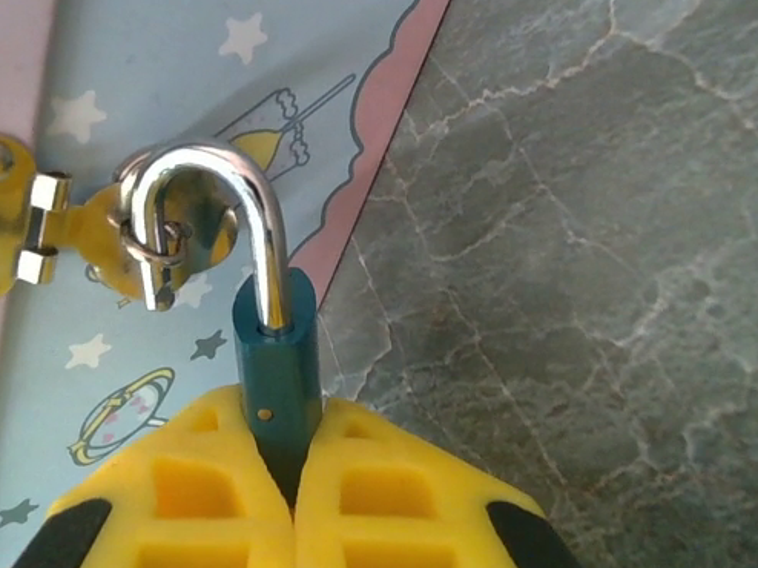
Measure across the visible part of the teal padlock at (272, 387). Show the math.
Real size ≈ 1.0 cm
Endpoints: (243, 390), (320, 384)
Size in pixels = √((320 - 243)² + (390 - 384)²) = 77 px
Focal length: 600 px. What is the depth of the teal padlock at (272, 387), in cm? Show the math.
Distance = focal length · real size / size in pixels = 600 · 1.0 / 77 = 7.8 cm
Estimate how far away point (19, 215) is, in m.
0.071
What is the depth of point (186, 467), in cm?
7.1
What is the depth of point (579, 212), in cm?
7.9
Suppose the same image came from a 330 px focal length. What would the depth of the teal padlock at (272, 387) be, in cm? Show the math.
Distance = focal length · real size / size in pixels = 330 · 1.0 / 77 = 4.3 cm
